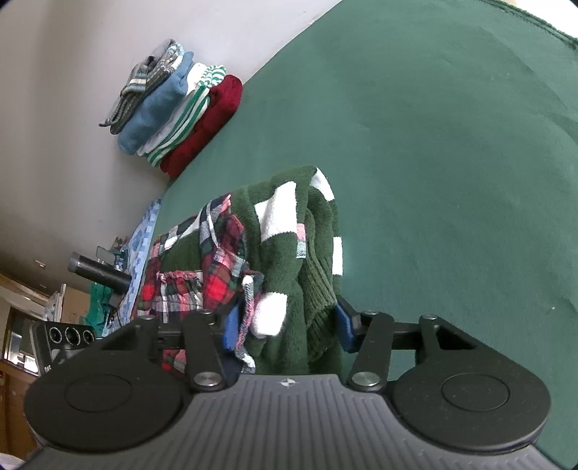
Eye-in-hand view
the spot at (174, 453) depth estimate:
3.3 cm
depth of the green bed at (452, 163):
13.6 cm
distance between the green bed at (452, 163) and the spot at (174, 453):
17.8 cm
